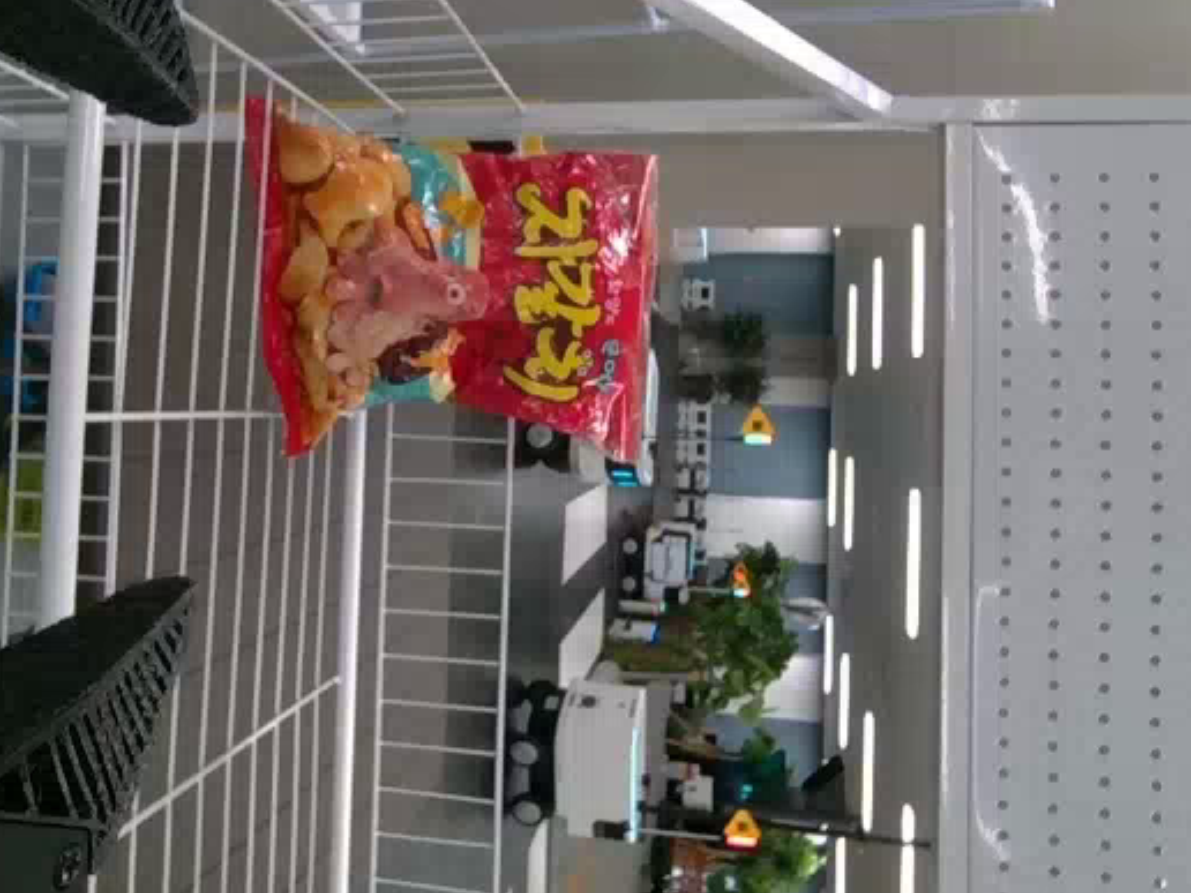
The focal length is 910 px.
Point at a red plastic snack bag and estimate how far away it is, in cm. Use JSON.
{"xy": [555, 356], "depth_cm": 46.9}
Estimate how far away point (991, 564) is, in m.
0.487
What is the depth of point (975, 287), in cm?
49.6
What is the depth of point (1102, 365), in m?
0.483
